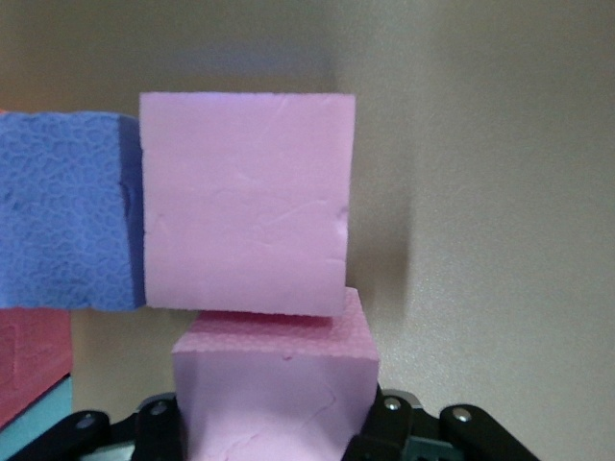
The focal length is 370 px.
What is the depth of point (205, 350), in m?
0.105
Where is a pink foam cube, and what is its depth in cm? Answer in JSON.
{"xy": [35, 335], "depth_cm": 15.7}
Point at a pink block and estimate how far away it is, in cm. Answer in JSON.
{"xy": [246, 172], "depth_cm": 10.0}
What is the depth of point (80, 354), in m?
0.181
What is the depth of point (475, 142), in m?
0.153
